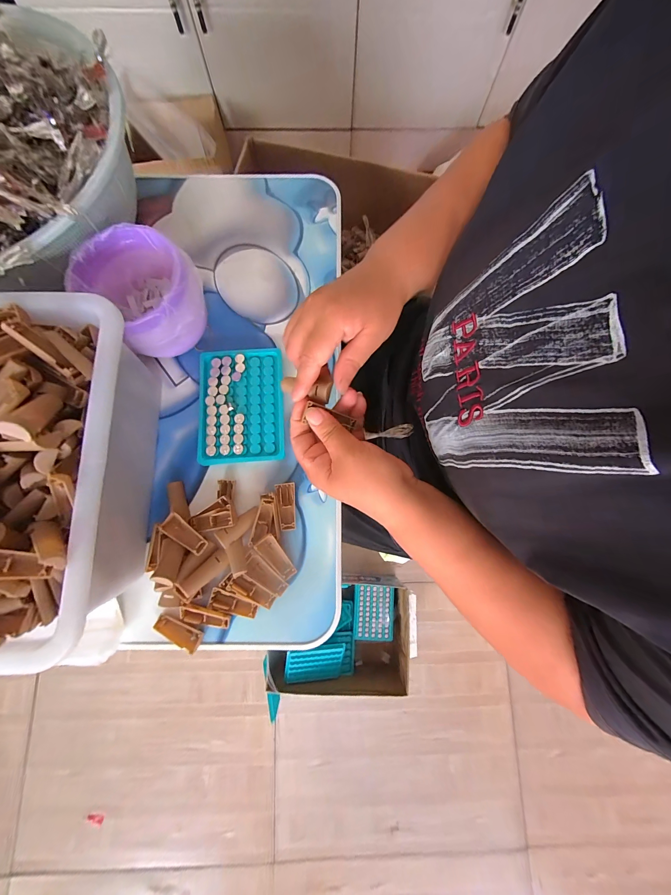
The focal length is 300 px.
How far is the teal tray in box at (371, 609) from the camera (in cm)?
72.6
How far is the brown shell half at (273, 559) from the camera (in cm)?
31.1
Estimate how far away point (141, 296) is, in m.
0.28
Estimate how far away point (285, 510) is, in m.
0.32
